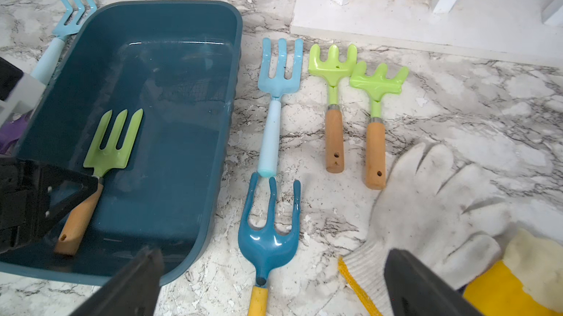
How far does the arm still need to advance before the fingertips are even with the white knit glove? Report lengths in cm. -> 14.3 cm
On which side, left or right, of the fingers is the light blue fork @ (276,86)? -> right
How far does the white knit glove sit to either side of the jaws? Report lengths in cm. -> 17.9 cm right
